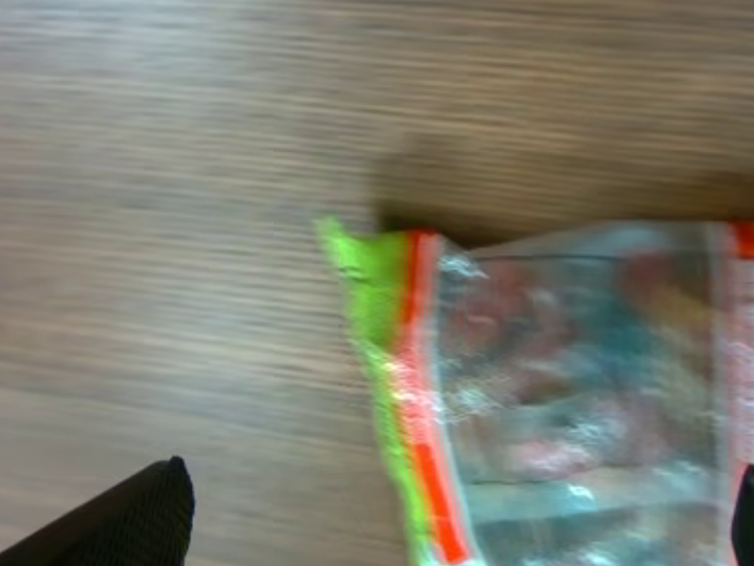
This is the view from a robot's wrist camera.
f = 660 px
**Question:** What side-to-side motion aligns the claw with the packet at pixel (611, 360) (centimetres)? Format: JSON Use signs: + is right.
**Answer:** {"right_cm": 3.1}

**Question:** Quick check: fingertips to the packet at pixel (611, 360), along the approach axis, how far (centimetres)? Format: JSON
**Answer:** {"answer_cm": 4.6}

